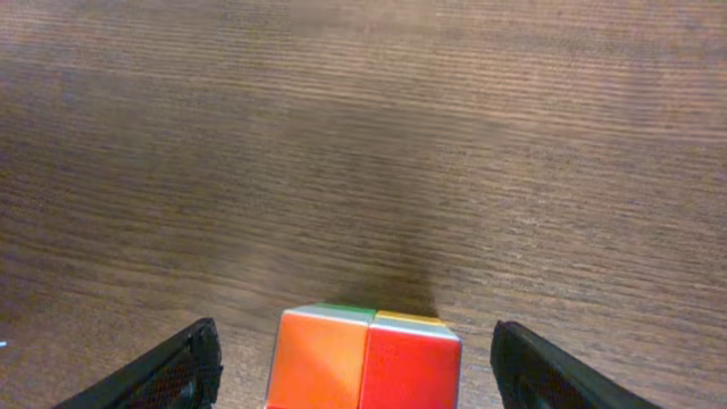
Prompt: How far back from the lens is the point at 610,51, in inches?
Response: The point at 610,51 sits about 6.4 in away.

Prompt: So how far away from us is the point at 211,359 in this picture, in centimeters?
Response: Around 9.0 cm.

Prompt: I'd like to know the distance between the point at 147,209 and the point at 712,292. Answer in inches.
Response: Looks like 9.2 in.

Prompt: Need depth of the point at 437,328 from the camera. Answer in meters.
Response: Somewhere near 0.110 m.

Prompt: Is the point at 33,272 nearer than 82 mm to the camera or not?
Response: Nope

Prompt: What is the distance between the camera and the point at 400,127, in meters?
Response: Roughly 0.162 m.

